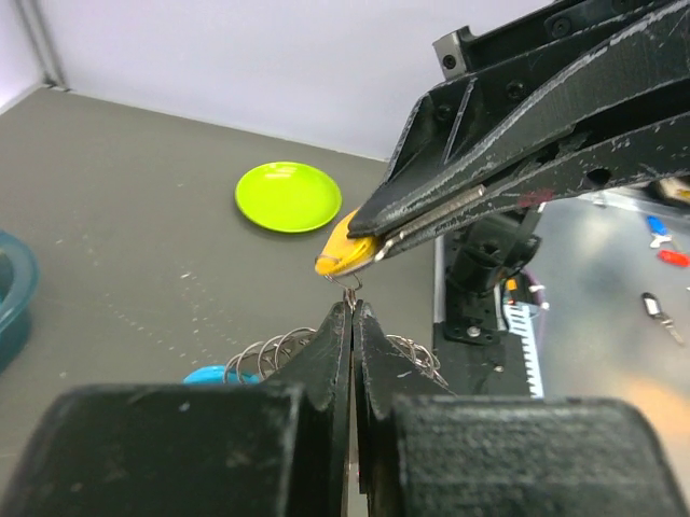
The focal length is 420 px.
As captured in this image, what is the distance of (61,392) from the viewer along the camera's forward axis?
15.82 inches

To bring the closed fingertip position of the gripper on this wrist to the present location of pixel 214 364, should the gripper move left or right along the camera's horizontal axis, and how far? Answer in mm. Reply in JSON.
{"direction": "left", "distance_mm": 145}

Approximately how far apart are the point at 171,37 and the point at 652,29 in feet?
2.444

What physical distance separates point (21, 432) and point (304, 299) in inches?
11.74

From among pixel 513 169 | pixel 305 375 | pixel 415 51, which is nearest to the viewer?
pixel 305 375

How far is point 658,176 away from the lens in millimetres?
133

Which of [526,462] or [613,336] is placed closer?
[526,462]

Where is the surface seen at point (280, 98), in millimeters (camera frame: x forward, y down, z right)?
(732, -280, -122)

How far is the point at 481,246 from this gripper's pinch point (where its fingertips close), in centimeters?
35.3

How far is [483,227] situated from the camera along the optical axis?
0.462 metres

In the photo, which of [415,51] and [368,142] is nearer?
[415,51]

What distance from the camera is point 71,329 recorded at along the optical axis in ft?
1.461

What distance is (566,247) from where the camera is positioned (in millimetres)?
657

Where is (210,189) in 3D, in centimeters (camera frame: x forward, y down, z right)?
(61.9, -10.3, -20.6)

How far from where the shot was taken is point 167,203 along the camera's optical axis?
1.927 feet

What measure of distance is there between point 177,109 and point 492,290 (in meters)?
0.640

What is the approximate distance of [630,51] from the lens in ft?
0.392

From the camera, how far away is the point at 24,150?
615mm

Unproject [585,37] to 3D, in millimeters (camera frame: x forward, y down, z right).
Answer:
(135, -72, 76)

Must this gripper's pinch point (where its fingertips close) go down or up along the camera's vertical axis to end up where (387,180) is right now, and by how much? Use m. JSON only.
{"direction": "up", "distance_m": 0.048}

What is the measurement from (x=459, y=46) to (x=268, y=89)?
0.619m

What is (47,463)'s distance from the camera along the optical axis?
0.031 m

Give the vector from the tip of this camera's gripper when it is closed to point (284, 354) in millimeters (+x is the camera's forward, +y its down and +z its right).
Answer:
(314, 86, -74)

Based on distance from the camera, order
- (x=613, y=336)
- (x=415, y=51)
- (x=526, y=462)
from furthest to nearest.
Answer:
1. (x=415, y=51)
2. (x=613, y=336)
3. (x=526, y=462)

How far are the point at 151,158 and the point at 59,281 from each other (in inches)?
9.64

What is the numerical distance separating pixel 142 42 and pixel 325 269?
2.458 ft

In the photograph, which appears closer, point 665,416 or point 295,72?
point 665,416
